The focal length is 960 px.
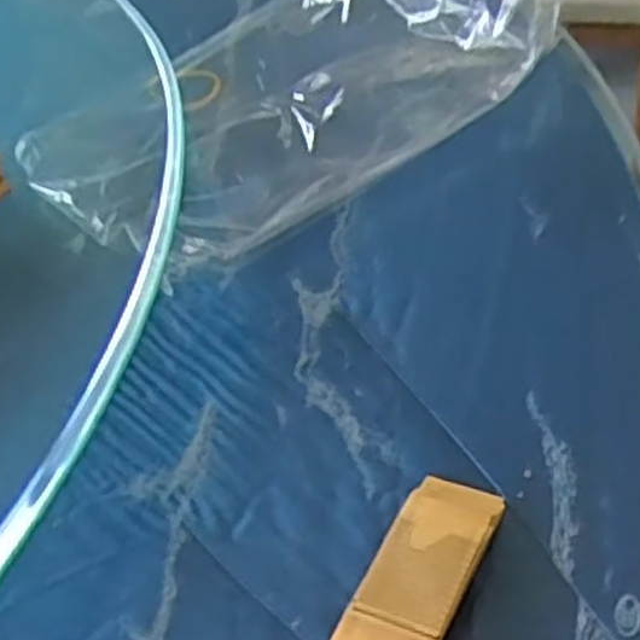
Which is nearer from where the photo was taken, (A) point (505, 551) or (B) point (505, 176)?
(A) point (505, 551)

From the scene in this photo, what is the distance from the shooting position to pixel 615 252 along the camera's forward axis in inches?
17.07

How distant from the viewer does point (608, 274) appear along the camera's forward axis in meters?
0.426

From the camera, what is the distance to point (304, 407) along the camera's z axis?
1.306 ft

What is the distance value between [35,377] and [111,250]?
8.6cm

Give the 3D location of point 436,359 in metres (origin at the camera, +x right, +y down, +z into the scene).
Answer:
(0.049, 0.017, 0.404)

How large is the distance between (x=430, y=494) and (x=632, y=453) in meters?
0.080

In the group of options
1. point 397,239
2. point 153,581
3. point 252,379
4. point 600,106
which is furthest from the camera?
point 600,106

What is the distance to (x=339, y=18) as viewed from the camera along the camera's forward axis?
58.0 centimetres

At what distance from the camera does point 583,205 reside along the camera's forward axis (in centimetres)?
45.6

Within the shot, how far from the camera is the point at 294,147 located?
52.8cm

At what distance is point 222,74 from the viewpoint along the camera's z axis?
61.2cm

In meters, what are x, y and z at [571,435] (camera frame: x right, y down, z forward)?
(0.097, 0.044, 0.362)

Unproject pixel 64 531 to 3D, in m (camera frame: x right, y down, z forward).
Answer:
(-0.097, 0.081, 0.374)

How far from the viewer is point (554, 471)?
351 millimetres

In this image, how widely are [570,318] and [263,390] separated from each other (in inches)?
5.35

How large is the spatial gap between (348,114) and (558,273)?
0.551 ft

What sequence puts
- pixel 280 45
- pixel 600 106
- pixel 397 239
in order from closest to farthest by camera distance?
pixel 397 239, pixel 600 106, pixel 280 45

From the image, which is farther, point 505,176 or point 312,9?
point 312,9

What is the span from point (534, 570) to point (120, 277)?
225 millimetres

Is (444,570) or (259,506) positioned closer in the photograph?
(444,570)

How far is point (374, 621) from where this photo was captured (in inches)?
12.05

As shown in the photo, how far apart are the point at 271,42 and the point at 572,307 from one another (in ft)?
0.923
